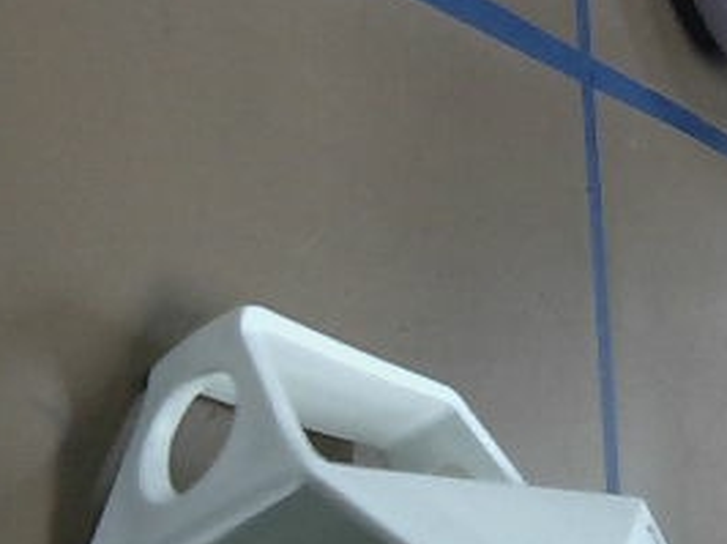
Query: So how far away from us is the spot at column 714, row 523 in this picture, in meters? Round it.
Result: 0.45 meters from the camera.
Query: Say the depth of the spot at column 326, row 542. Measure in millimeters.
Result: It's roughly 165 millimeters from the lens.
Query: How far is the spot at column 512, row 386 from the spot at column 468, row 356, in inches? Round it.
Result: About 1 inch.
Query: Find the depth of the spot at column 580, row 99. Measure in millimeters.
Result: Depth: 375 millimeters.
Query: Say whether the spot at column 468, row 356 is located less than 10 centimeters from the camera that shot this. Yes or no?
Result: No.
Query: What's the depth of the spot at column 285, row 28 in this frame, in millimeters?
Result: Depth: 247 millimeters.
